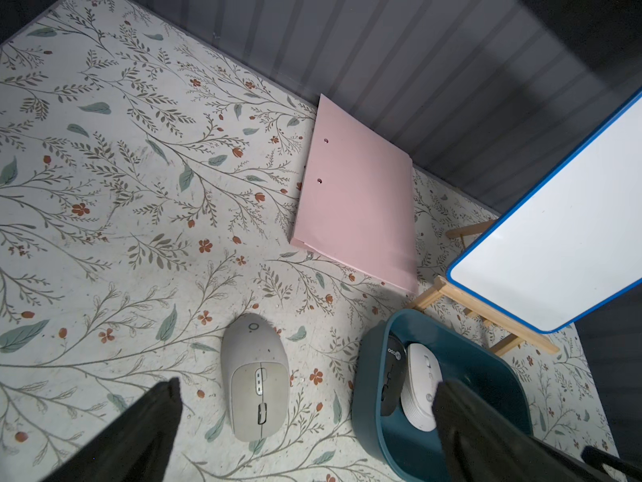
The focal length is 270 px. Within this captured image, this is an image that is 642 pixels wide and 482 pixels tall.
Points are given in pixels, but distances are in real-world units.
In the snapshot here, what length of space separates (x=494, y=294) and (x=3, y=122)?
0.617m

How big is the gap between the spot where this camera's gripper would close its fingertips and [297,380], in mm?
237

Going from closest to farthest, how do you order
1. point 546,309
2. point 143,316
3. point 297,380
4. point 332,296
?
point 143,316 → point 297,380 → point 332,296 → point 546,309

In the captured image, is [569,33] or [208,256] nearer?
[208,256]

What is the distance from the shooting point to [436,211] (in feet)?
1.912

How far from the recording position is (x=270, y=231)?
14.51 inches

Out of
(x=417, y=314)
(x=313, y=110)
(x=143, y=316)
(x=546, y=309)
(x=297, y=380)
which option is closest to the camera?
(x=143, y=316)

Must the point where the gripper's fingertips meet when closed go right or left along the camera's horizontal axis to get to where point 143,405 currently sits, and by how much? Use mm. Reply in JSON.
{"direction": "left", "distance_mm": 46}

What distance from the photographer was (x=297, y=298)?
349 mm

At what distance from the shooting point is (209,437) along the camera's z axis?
0.249 m

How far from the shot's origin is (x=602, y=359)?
668 millimetres

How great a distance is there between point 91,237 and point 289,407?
0.268 metres

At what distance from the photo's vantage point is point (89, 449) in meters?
0.061

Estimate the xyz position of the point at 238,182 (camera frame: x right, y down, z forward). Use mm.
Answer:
(-118, -78, 374)

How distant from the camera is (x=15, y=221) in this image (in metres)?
0.235

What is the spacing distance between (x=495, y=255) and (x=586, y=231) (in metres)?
0.098

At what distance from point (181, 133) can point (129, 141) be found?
6.5cm

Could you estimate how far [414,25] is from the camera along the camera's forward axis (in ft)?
1.423

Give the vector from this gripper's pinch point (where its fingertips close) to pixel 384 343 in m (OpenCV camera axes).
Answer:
(0.076, 0.057, 0.213)

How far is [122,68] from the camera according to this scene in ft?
1.158

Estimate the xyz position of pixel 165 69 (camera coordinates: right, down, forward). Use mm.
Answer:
(-234, -240, 387)

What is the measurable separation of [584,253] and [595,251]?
12mm

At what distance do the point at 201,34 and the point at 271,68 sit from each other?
0.434 feet

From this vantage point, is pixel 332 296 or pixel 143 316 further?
pixel 332 296

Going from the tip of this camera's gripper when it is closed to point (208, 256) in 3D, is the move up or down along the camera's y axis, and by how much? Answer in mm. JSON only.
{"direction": "up", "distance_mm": 33}

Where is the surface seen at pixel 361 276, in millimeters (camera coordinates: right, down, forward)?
(60, 51, 415)
